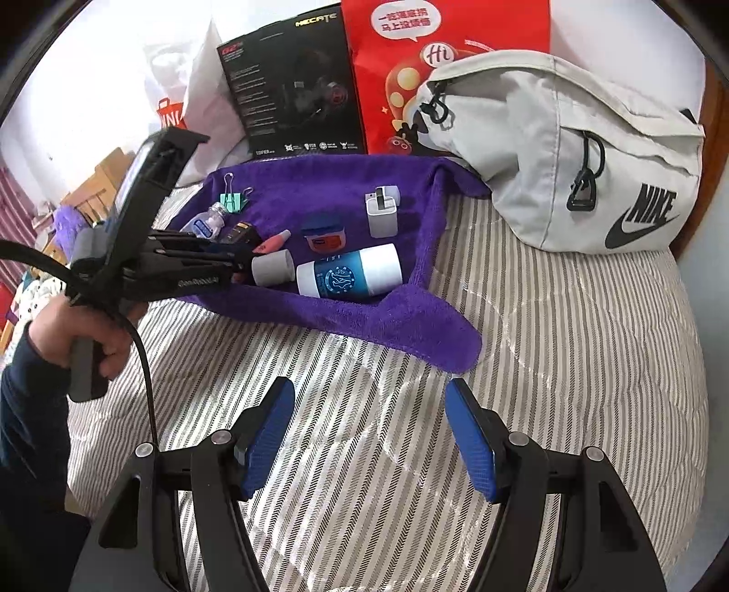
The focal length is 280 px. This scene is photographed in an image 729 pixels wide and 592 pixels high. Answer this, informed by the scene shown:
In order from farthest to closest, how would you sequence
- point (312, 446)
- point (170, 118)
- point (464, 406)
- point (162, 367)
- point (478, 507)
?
point (170, 118) > point (162, 367) > point (312, 446) > point (478, 507) > point (464, 406)

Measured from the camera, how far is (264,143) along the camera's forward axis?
0.385 meters

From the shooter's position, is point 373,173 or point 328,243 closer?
point 328,243

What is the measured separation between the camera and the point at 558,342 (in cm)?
18.1

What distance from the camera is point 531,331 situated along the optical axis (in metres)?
0.190

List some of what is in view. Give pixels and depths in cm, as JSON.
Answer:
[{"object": "towel", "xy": [319, 191], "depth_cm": 31.3}, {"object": "grey Nike bag", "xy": [570, 150], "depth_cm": 14.4}]

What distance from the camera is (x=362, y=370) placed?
19.2 cm

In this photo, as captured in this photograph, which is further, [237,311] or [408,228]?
[408,228]

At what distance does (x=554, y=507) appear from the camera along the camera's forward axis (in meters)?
0.118

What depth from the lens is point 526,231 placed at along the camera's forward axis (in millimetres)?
225

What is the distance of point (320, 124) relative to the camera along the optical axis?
0.335 meters

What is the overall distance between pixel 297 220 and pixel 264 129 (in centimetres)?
22.4

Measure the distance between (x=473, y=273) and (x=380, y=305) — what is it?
0.321ft

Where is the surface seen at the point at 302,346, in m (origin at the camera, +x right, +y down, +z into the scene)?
(-0.052, 0.028, 0.209)

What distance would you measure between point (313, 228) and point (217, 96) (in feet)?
1.092

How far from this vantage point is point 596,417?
14.4 centimetres

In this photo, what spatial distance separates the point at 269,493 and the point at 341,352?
11.5cm

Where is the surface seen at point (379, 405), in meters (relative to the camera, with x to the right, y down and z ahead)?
(0.006, 0.063, 0.179)
